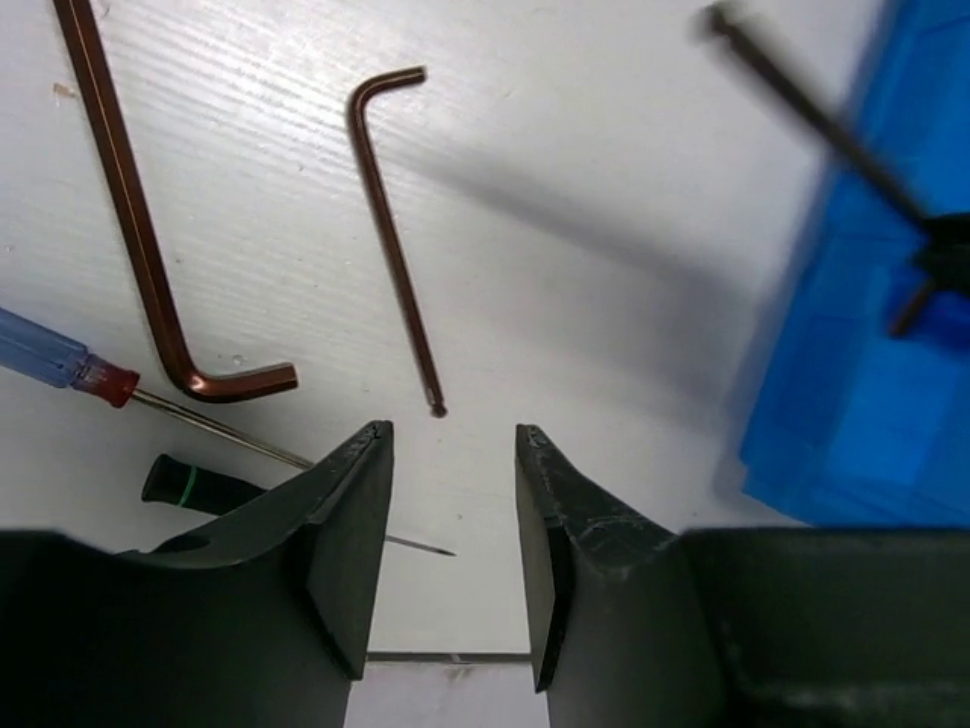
Horizontally, relative to the blue-handled screwdriver located at (55, 360), is the hex key located at (203, 385) left or right in the picture? Answer: right
i'm wondering: would 90 millimetres forward take the fingertips past the blue-handled screwdriver located at (55, 360)? Return a boolean. Answer: true
